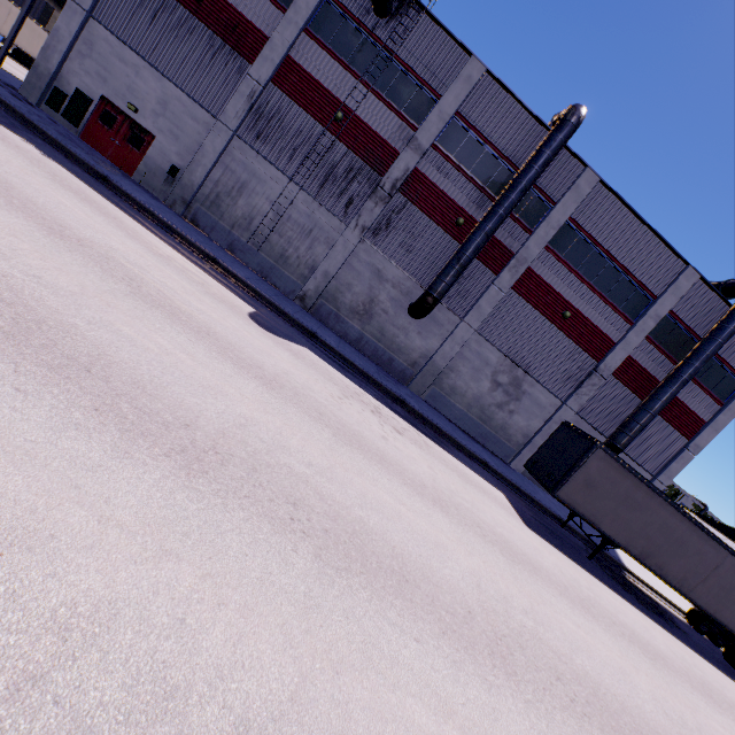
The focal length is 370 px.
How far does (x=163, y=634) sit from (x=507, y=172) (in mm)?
22393

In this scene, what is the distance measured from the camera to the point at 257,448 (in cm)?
552

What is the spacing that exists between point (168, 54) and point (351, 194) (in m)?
10.7

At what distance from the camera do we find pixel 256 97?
58.7 feet

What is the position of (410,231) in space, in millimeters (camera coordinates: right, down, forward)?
(2296, -7256, 19594)

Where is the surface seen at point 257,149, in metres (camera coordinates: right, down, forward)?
(-5.54, -10.98, 18.55)

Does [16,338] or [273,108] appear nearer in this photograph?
[16,338]

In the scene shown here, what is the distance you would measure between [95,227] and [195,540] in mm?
9238

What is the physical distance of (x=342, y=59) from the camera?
17.9 meters

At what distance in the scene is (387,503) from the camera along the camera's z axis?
6.93 meters

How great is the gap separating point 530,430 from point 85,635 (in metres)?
23.0

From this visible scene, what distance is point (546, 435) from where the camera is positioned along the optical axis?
72.2 feet

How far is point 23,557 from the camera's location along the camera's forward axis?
2447mm

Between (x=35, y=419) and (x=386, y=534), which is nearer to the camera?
(x=35, y=419)

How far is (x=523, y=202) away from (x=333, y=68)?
11.6 metres

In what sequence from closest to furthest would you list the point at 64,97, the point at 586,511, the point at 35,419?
the point at 35,419 < the point at 586,511 < the point at 64,97

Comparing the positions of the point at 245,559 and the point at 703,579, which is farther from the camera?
the point at 703,579

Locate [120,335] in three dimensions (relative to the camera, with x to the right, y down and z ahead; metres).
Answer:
(-3.78, -0.48, 5.62)

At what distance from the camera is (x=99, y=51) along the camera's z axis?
688 inches

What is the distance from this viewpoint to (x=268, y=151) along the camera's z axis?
61.0 ft

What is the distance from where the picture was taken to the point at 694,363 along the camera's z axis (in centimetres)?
1970

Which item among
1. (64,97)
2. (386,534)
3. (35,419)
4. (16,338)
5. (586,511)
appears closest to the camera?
(35,419)

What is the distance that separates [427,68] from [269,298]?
14.0 m
